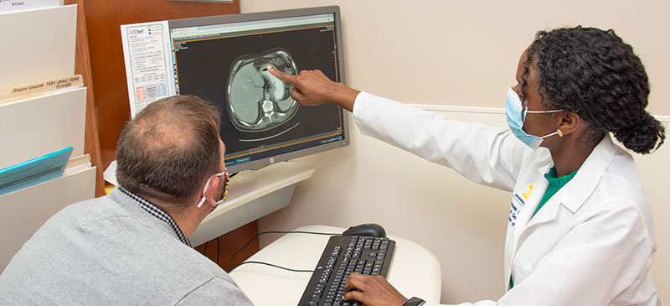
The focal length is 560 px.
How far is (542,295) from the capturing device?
105cm

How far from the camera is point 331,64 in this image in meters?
1.80

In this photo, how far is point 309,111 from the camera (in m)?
1.77

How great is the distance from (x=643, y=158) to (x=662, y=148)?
51 mm

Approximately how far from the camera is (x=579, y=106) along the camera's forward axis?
3.60 feet

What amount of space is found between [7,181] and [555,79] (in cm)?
109

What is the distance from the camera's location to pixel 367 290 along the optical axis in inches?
48.3

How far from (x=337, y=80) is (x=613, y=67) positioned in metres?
0.93

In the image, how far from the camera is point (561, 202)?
1.16 meters

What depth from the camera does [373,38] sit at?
1.84m

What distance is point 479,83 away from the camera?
5.54 ft

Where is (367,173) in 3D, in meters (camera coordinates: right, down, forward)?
(0.11, 0.07, 1.95)

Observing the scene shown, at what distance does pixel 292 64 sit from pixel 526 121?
77cm

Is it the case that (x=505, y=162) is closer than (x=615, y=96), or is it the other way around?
(x=615, y=96)

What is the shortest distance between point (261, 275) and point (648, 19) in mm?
1201

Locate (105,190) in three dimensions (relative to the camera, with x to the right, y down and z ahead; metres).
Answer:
(-0.58, 0.10, 1.43)

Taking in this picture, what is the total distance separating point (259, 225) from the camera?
227 centimetres

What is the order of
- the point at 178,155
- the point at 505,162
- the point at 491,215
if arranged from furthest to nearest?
the point at 491,215, the point at 505,162, the point at 178,155

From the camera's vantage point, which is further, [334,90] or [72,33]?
[334,90]

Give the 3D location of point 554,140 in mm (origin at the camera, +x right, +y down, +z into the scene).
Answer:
(472, -27, 1204)

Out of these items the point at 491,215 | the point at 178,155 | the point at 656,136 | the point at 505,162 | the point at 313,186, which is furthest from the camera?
the point at 313,186

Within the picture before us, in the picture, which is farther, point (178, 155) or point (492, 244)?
point (492, 244)

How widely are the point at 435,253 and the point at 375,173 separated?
13.2 inches
